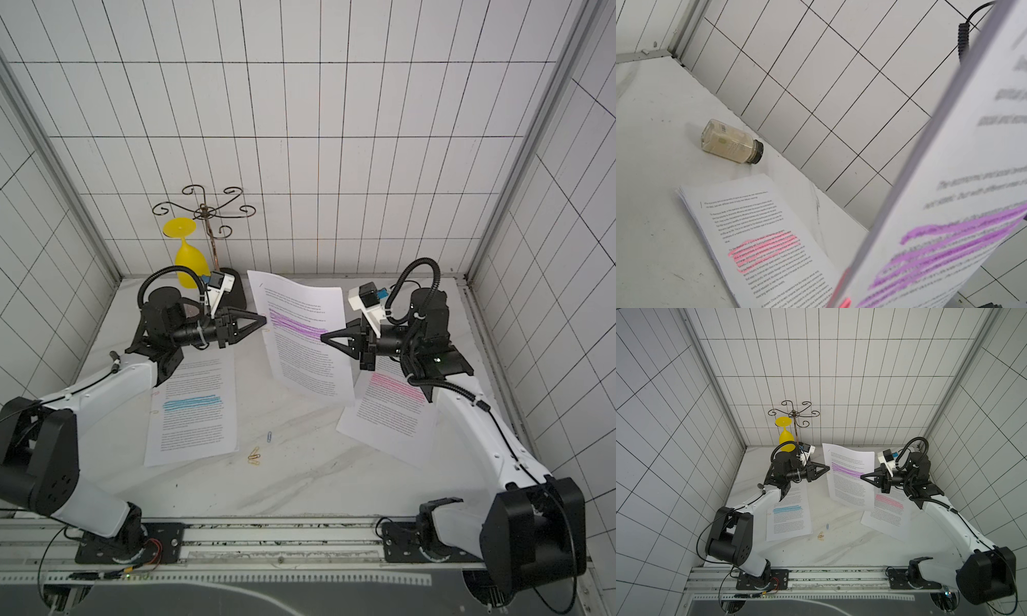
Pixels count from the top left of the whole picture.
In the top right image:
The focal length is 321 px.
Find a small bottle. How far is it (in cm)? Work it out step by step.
Pixel: (733, 141)
Edges: (702, 132), (761, 156)
Span in the image = sqrt((761 - 702)^2 + (156 - 132)^2) = 64 px
Real span: about 11.5 cm
Depth = focal length * real span / span in the image = 321 * 11.5 / 64 = 57.7 cm
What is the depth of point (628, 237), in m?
0.369
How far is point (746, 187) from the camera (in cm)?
56.2
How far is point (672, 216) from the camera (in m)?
0.427
